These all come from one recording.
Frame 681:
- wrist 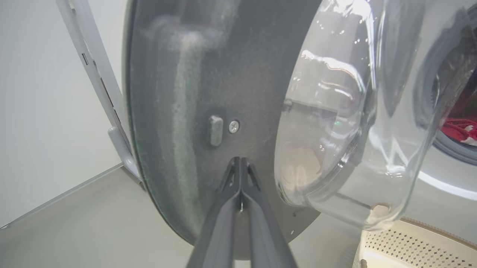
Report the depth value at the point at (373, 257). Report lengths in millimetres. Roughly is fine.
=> 441
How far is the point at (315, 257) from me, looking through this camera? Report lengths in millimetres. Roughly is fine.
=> 460
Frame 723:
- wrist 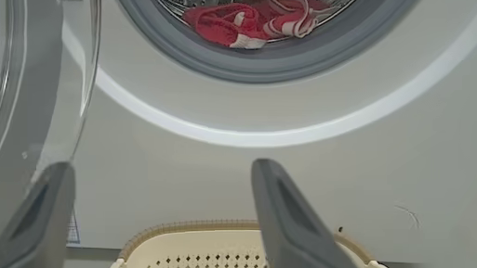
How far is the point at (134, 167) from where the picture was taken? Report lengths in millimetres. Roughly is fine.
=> 526
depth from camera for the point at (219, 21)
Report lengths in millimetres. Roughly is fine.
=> 524
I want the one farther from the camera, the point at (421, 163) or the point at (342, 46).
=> point at (421, 163)
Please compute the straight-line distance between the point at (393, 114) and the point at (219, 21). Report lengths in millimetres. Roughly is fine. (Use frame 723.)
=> 210
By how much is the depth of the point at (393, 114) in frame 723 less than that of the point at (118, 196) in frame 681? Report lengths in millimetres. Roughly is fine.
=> 136
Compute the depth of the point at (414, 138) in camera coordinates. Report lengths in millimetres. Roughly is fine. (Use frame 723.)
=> 528
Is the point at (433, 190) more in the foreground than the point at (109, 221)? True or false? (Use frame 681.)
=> true
